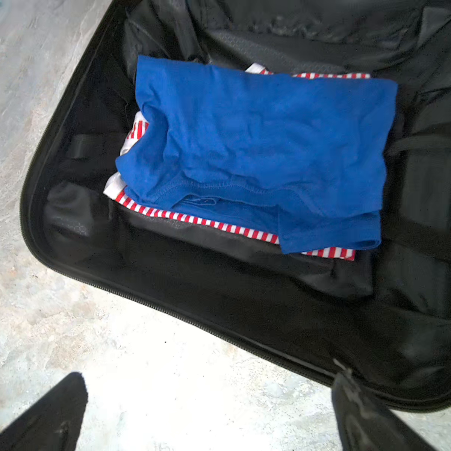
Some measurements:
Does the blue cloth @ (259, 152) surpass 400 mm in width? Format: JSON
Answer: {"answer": false}
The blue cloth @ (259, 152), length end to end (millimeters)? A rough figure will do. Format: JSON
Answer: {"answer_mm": 232}
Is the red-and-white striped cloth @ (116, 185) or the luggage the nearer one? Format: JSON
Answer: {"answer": "luggage"}
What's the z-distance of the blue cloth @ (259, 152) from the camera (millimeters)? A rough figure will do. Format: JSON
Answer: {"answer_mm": 263}
